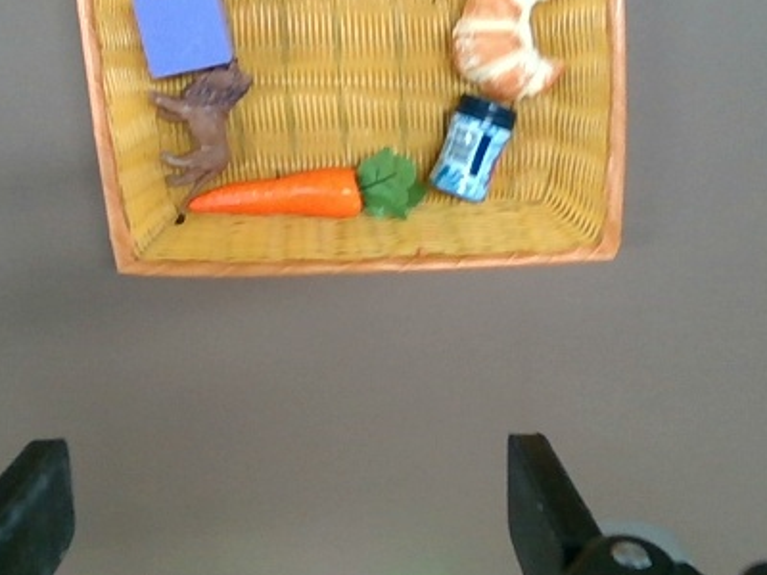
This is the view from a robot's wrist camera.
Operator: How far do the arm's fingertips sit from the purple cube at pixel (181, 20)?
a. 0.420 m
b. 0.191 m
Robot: a. 0.420 m
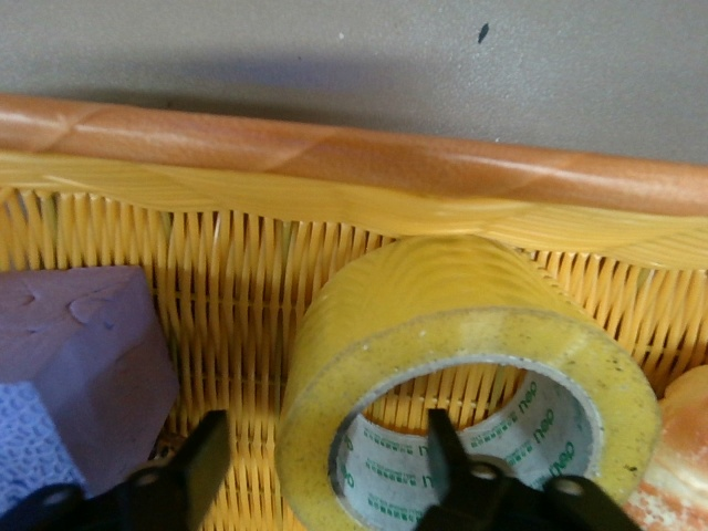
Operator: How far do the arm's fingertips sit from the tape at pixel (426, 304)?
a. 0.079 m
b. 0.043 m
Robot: a. 0.079 m
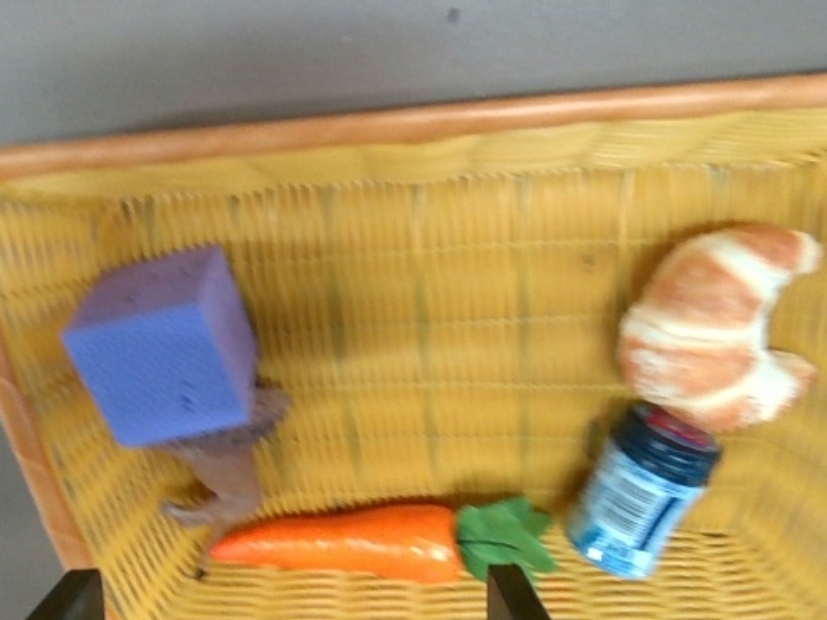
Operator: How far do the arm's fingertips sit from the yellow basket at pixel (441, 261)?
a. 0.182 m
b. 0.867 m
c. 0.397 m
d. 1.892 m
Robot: a. 0.182 m
